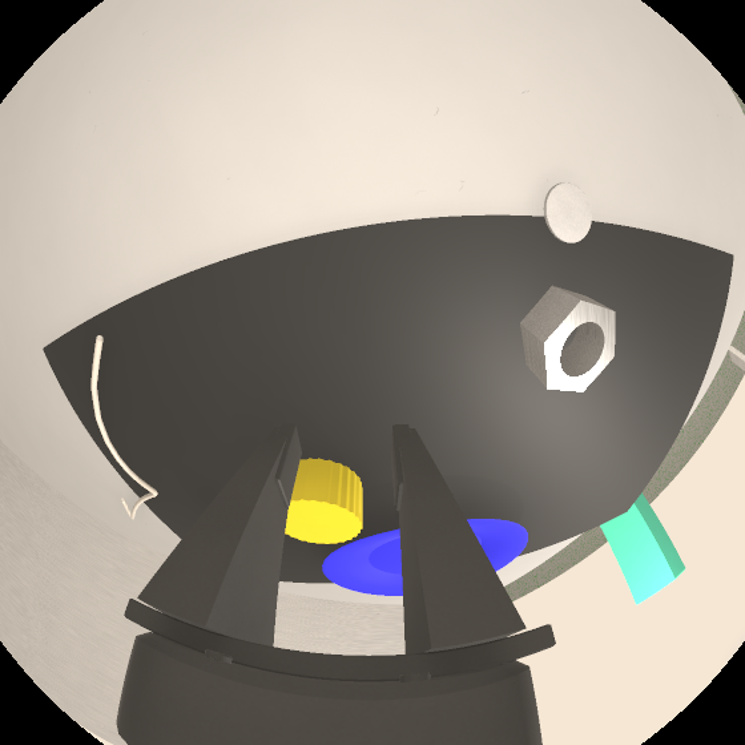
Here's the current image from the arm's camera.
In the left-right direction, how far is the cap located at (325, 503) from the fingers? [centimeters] 1.1 cm left.
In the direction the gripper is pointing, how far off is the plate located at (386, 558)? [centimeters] ~2.0 cm.
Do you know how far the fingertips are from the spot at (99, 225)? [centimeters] ~15.6 cm.
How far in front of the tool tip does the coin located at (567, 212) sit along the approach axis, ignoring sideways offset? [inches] ~0.8 in.
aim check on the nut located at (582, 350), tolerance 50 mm Nope.
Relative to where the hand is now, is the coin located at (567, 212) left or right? Right.
